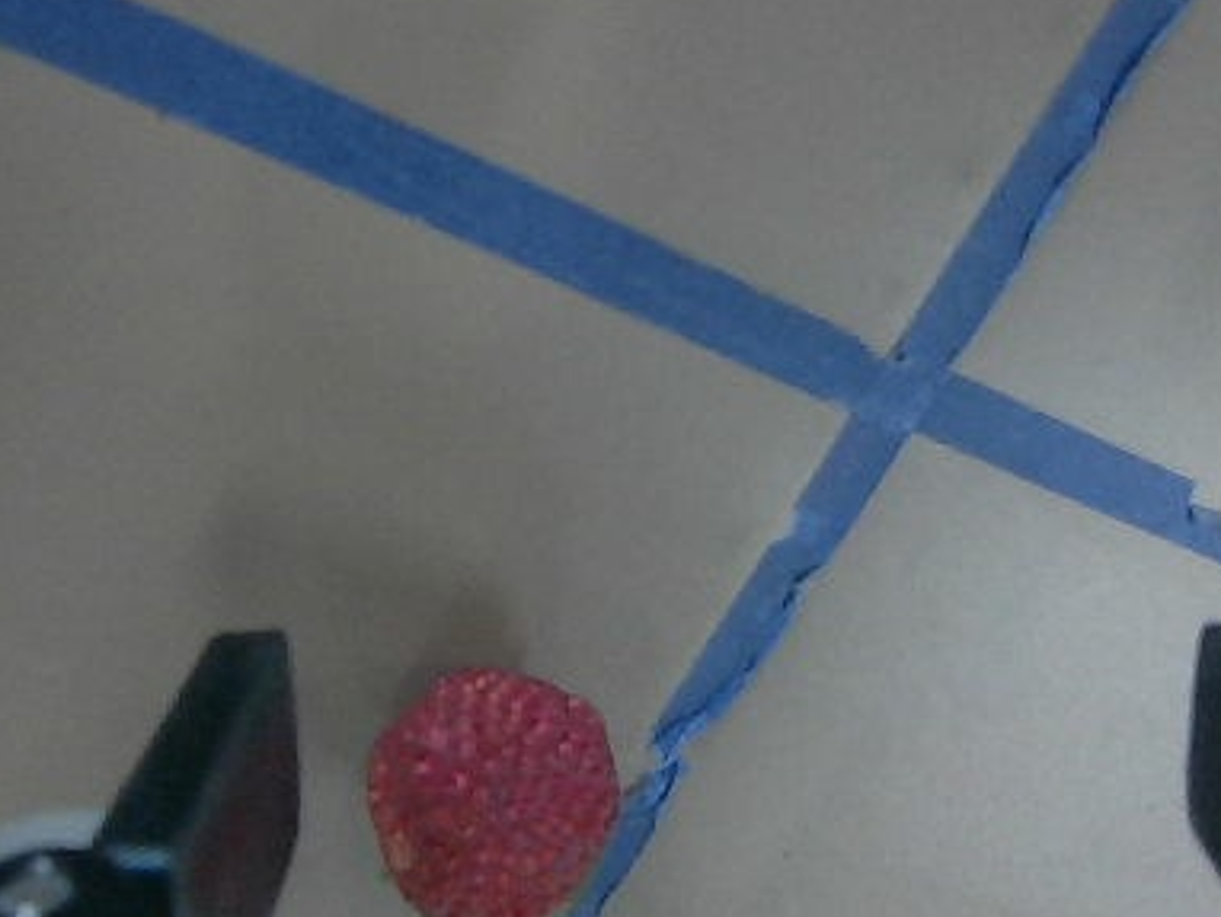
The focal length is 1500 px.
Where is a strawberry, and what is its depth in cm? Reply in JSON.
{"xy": [493, 800], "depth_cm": 17.3}
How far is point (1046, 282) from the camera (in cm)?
19.9
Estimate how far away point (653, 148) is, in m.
0.177
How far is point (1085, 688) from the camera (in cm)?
23.1
